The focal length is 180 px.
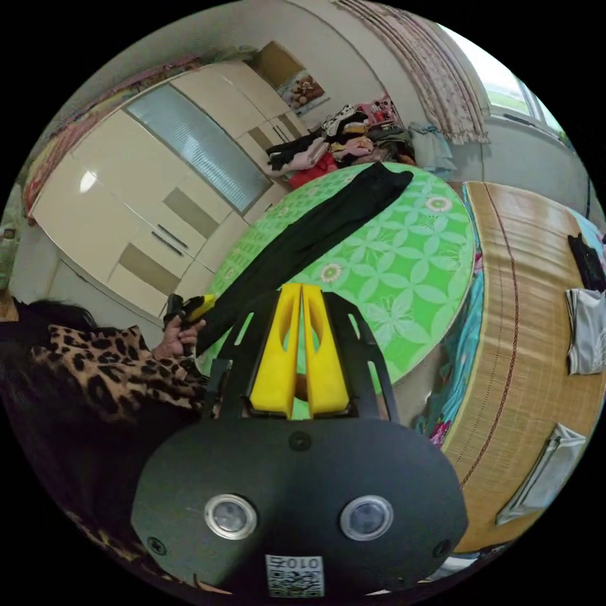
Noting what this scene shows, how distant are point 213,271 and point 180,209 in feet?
1.74

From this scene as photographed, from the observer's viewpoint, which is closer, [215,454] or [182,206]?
[215,454]

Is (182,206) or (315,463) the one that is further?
(182,206)

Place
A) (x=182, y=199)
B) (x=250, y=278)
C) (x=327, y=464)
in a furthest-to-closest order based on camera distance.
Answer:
1. (x=182, y=199)
2. (x=250, y=278)
3. (x=327, y=464)

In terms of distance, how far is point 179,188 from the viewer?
35.45 inches

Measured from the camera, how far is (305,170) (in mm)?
1227

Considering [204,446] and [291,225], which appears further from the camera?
[291,225]

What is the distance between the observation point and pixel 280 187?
56.38 inches

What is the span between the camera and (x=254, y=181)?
4.144 ft

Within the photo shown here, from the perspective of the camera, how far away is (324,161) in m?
1.24

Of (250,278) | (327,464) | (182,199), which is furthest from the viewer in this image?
(182,199)

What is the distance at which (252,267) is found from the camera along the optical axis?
2.253ft

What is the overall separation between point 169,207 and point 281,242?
3.212ft

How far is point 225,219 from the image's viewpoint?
1189mm

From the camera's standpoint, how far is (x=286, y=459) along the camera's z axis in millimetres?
40

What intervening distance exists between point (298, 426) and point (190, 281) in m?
1.35

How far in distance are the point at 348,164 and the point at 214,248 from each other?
57.10 inches

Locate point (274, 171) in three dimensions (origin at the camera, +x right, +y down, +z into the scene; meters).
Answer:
(-0.247, -1.247, 1.295)

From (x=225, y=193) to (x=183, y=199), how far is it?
1.099ft

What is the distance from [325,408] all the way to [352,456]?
0.87 inches

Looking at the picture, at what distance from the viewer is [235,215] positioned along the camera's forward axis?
4.049ft

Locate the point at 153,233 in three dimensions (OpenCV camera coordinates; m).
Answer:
(-1.004, -0.510, 0.870)

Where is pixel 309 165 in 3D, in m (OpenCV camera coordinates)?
(0.060, -1.172, 1.148)
